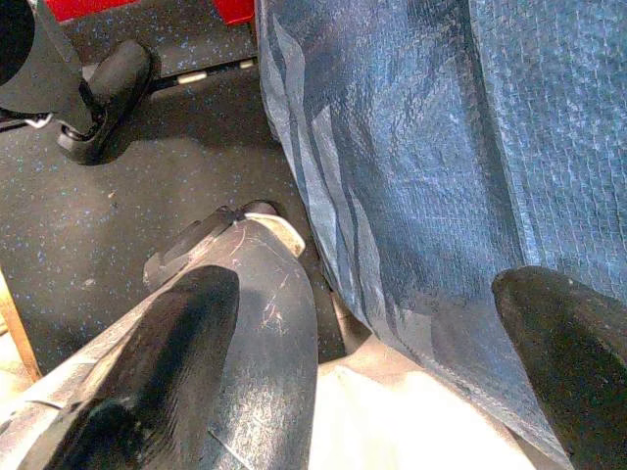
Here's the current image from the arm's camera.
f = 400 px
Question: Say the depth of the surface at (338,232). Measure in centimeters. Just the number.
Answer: 32.8

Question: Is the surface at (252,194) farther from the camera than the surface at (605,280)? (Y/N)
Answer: Y

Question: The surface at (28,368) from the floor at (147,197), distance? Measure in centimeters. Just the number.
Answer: 34.8

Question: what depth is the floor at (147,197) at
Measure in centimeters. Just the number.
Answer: 61.0

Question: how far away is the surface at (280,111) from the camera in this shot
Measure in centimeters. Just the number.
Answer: 32.8

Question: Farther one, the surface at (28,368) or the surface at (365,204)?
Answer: surface at (28,368)

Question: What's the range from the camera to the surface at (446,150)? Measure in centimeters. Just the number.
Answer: 15.0

